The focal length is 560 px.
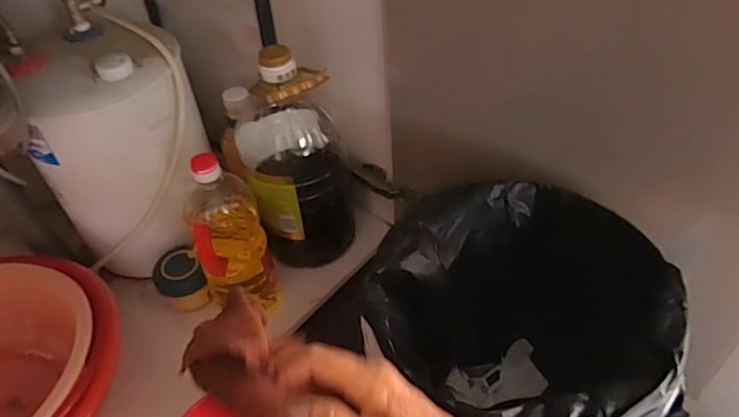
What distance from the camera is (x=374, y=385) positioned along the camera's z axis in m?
0.31

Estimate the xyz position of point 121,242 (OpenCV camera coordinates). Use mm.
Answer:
(-374, 52, 837)

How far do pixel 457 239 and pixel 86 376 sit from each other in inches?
17.60

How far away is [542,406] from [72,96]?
644 millimetres

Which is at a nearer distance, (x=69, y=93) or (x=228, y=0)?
(x=69, y=93)

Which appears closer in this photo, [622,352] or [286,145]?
[622,352]

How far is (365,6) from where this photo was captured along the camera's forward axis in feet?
2.31

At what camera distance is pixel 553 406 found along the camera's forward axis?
0.44m

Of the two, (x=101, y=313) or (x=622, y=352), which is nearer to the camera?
(x=622, y=352)

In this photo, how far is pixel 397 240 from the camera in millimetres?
574

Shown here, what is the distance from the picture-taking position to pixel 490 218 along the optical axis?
2.038 feet

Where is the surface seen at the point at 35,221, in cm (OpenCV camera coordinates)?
(-52.5, 2.1, 87.4)

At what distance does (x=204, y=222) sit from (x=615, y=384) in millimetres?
499

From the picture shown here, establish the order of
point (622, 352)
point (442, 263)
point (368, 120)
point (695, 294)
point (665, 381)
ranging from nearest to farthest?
point (665, 381), point (622, 352), point (442, 263), point (695, 294), point (368, 120)

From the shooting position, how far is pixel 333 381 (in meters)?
0.32

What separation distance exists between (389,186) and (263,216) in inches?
7.97

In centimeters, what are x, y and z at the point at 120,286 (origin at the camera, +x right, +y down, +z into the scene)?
(-40.9, 12.8, 91.3)

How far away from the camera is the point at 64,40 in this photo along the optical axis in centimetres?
81.5

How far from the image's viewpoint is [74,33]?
2.609 feet

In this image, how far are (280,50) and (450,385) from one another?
47.6 centimetres

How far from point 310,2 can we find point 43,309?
0.56 m

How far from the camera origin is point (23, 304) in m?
0.75

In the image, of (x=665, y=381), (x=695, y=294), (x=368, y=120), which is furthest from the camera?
(x=368, y=120)
